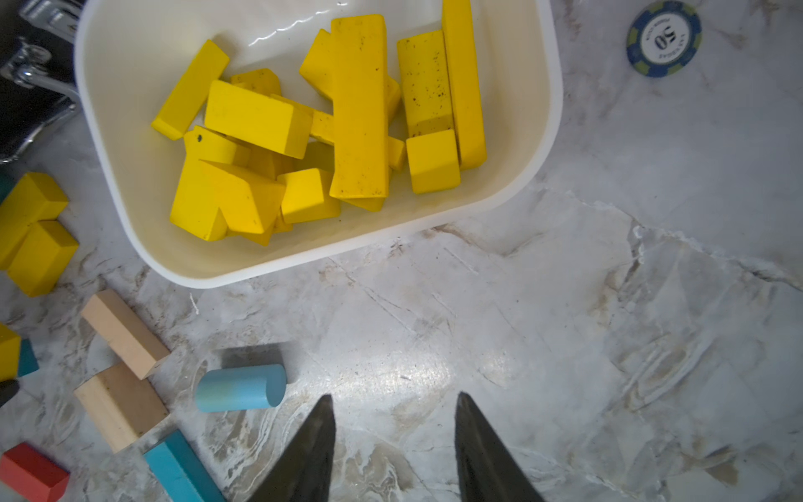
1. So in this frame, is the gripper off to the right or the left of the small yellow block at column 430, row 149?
Left
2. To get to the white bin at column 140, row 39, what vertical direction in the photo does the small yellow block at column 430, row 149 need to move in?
Up
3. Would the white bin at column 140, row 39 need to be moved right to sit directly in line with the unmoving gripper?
Yes
